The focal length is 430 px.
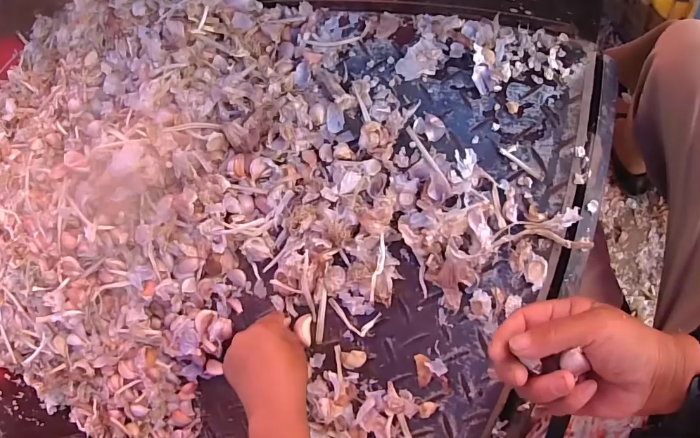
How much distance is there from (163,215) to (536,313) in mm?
395

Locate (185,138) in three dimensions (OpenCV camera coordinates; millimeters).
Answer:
(-187, -92, 464)

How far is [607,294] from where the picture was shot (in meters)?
0.42

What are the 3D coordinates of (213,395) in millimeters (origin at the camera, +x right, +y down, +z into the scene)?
(-160, 217, 477)

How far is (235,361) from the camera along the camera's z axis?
0.37m

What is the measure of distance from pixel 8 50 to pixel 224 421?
757 mm

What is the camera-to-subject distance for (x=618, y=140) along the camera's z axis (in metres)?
0.62

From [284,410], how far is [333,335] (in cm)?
10.9

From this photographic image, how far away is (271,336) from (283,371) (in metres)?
0.03

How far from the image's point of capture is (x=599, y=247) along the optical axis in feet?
1.42

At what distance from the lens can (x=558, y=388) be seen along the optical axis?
22.0 centimetres

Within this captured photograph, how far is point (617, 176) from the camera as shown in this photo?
26.82 inches

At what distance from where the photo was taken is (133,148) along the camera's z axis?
0.43m

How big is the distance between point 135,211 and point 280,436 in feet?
0.99

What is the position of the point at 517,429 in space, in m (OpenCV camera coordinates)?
(0.166, 0.198, 0.358)

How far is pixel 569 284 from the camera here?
0.36m

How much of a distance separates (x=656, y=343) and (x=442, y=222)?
0.21 m

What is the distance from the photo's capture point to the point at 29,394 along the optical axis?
44.8cm
